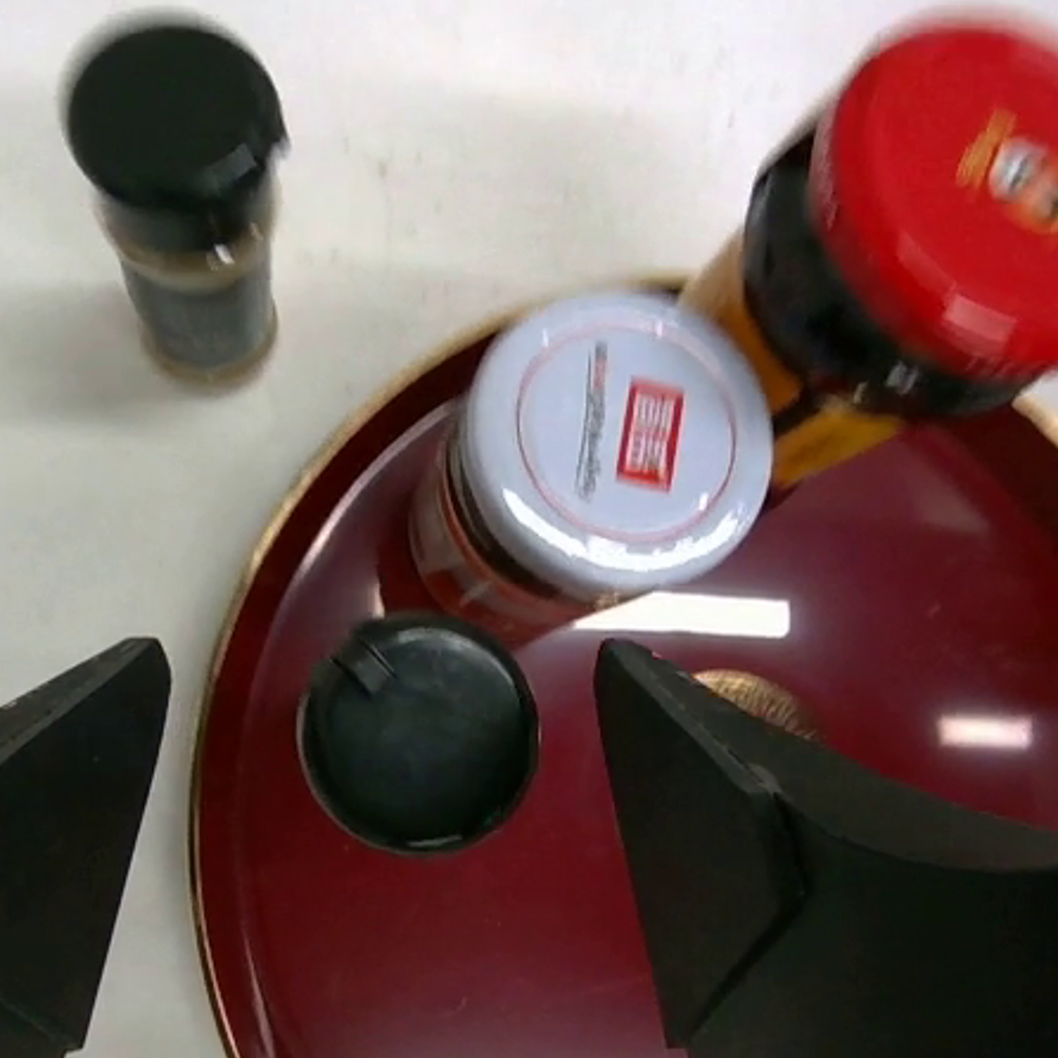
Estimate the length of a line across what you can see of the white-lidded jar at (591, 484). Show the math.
Actual span ≈ 5.8 cm
Edge pixels: (533, 313), (629, 596)
Span in pixels = √((629 - 533)² + (596 - 313)²) = 299 px
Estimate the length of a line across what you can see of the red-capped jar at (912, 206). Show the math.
Actual span ≈ 6.2 cm
Edge pixels: (848, 79), (1009, 396)
Span in pixels = √((1009 - 848)² + (396 - 79)²) = 356 px
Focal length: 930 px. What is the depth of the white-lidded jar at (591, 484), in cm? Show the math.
Depth = focal length × actual span / span in pixels = 930 × 5.8 / 299 = 18.0 cm
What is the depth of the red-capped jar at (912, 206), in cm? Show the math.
Depth = focal length × actual span / span in pixels = 930 × 6.2 / 356 = 16.2 cm
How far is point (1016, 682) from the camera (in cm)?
28.6
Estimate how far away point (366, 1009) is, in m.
0.244
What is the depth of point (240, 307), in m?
0.223
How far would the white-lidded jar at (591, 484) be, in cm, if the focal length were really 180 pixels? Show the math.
Depth = focal length × actual span / span in pixels = 180 × 5.8 / 299 = 3.5 cm
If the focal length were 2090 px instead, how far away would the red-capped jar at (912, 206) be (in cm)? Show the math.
Depth = focal length × actual span / span in pixels = 2090 × 6.2 / 356 = 36.4 cm
